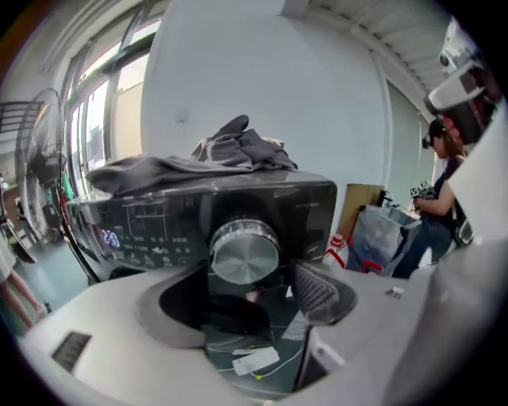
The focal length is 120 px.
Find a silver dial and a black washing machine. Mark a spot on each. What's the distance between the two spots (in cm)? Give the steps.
Silver dial: pixel (244, 252), depth: about 8.1 cm
Black washing machine: pixel (158, 223), depth: about 8.4 cm
Offset in the image plane: about 7.5 cm
Depth offset = 8.4 - 8.1 = 0.3 cm
Total distance = sqrt(offset in the image plane^2 + depth offset^2) = sqrt(7.5^2 + 0.3^2) = 7.5 cm
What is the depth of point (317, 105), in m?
0.69
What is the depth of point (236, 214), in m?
0.09
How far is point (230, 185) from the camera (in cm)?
9.1
